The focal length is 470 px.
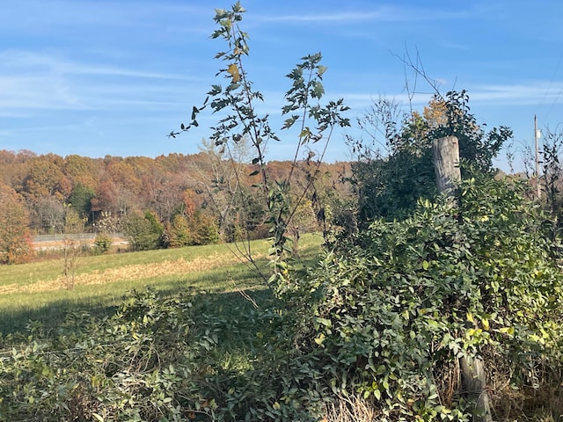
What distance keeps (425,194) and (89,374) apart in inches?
146

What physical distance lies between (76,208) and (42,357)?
160 feet

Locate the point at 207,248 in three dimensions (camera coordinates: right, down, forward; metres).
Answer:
(-5.34, 2.69, 33.44)

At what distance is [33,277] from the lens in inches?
965

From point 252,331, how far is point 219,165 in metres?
2.37

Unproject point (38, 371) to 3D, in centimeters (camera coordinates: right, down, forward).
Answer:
(-145, 96, 278)

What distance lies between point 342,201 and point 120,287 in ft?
41.9

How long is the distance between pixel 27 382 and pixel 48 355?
0.19 m

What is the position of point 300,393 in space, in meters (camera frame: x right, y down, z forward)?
(0.12, 1.20, 3.07)

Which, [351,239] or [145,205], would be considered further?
[145,205]

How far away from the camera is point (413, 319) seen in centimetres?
332

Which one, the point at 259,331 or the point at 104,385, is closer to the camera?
the point at 104,385

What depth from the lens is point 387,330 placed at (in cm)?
311

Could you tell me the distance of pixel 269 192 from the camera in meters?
3.77

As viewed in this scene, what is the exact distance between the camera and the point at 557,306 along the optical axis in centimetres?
372

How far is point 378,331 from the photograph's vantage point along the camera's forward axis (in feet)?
10.7

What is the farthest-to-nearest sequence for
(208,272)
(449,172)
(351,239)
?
1. (208,272)
2. (351,239)
3. (449,172)

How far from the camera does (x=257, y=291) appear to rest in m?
9.66

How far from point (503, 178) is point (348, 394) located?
244 cm

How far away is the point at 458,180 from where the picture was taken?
4145mm

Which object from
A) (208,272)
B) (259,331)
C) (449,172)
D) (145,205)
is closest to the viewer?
(259,331)

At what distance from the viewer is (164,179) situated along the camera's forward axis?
53.1 metres

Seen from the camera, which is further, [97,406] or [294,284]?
[294,284]
